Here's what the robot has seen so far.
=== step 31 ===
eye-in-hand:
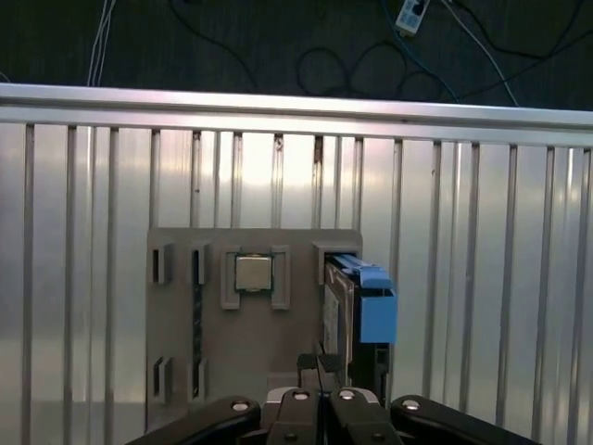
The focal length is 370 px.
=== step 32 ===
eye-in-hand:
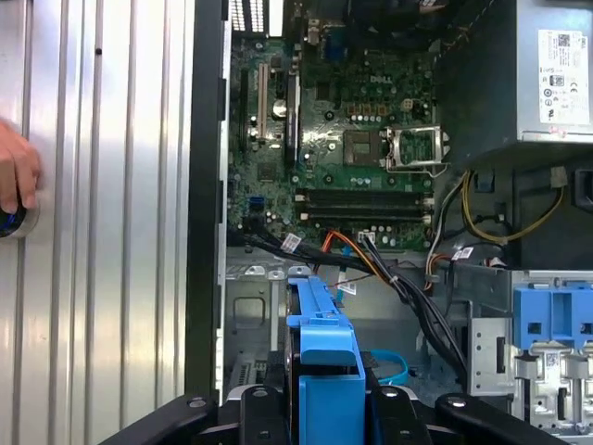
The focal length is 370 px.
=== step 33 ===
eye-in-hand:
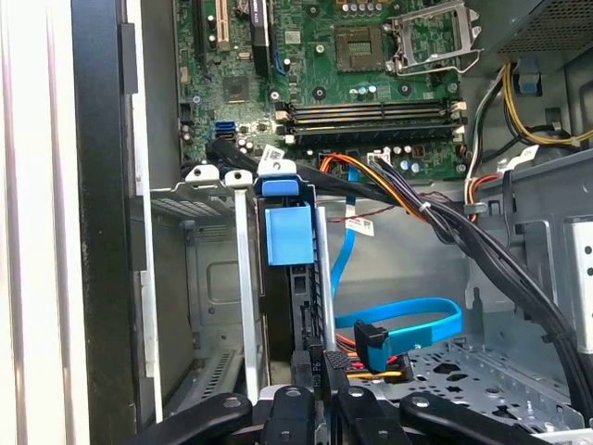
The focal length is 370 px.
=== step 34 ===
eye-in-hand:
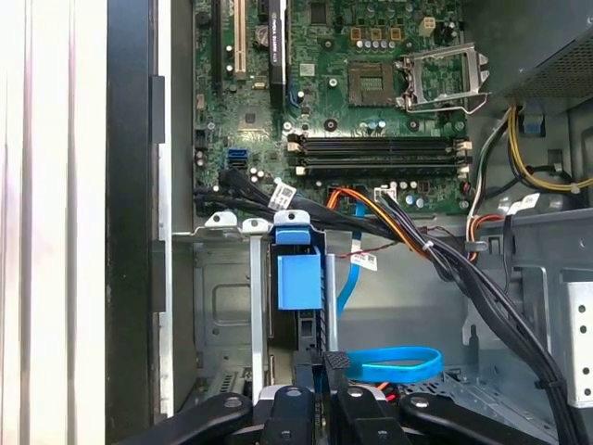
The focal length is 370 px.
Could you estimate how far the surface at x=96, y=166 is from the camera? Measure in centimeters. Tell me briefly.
33.2 cm or so.
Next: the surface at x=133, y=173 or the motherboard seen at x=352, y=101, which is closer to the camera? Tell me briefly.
That would be the surface at x=133, y=173.
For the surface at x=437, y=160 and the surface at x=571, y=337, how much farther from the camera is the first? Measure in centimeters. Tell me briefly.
It's 14.4 cm deeper.
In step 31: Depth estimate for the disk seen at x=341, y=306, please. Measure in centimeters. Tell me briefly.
24.0 cm from the camera.
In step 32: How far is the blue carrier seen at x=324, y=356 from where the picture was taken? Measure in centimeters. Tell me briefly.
That's 12.2 cm.
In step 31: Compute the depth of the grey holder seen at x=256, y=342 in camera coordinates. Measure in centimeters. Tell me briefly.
That's 35.6 cm.
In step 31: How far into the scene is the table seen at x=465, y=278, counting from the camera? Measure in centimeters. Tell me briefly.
It's roughly 37.2 cm from the lens.
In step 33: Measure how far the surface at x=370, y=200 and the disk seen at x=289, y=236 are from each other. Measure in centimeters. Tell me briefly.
It comes to 12.5 cm.
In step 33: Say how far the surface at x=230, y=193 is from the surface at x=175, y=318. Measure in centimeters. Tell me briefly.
That's roughly 12.4 cm.
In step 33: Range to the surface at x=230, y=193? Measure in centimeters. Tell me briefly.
18.5 cm from the camera.
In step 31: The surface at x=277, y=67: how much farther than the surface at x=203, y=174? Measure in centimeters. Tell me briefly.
About 82.8 cm.
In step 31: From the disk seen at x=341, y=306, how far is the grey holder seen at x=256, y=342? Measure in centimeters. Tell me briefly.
That's roughly 14.8 cm.
